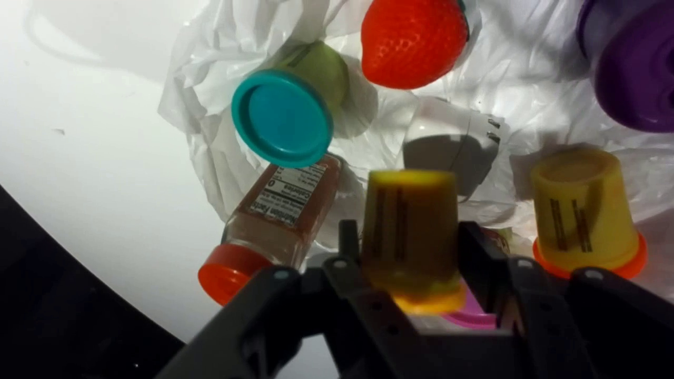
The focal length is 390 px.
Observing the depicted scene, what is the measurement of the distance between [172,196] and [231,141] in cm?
13.9

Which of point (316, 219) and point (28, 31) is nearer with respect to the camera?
point (316, 219)

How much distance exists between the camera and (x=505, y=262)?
0.128 metres

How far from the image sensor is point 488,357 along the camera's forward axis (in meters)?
0.088

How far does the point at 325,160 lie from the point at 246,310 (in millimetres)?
159

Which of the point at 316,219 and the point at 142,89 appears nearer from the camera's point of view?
the point at 316,219

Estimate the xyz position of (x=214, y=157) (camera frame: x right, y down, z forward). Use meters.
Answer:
(-0.080, -0.022, 0.248)

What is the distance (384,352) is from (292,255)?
13.1cm

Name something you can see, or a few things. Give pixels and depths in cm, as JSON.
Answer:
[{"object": "orange-lidded yellow tub", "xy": [585, 210], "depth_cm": 17.9}, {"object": "teal-lidded tub", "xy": [284, 115], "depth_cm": 18.6}, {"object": "purple tub", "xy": [640, 68], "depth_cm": 12.0}, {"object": "red strawberry", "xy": [413, 42], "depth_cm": 15.5}, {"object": "red-capped spice jar", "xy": [279, 216], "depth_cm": 21.0}]

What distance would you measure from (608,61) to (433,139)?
81 mm

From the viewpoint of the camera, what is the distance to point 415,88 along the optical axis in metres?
0.173

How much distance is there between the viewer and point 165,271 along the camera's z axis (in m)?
0.475

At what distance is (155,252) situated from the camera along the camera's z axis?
0.447 metres

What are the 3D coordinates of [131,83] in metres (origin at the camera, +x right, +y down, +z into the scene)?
(-0.151, -0.079, 0.281)

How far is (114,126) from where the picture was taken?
0.320 meters

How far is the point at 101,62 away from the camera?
0.278 metres

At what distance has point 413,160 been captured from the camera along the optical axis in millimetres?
203

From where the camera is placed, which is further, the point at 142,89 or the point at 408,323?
the point at 142,89
